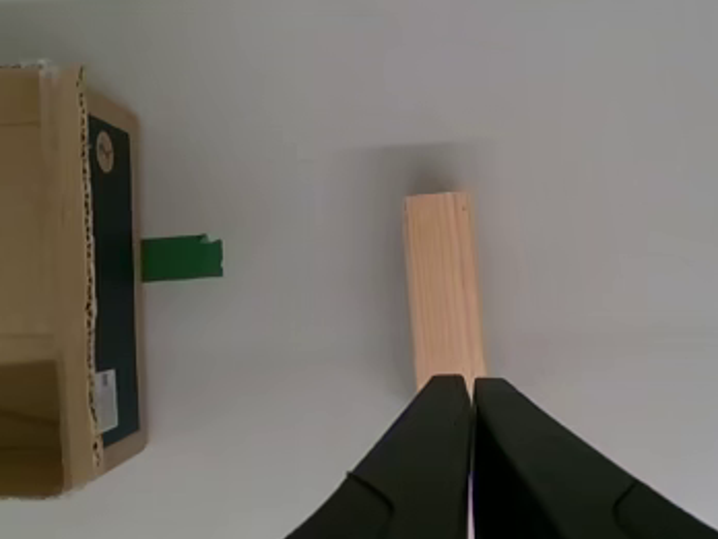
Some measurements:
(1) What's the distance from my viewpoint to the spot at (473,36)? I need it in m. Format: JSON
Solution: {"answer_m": 0.473}
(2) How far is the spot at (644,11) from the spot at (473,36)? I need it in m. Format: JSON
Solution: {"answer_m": 0.103}
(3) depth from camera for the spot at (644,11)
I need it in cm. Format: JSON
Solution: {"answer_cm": 46.6}
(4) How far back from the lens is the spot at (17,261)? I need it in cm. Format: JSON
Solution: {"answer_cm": 47.5}
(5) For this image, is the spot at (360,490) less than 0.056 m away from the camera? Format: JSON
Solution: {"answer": false}
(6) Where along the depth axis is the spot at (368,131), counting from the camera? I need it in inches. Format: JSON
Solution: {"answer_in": 18.8}
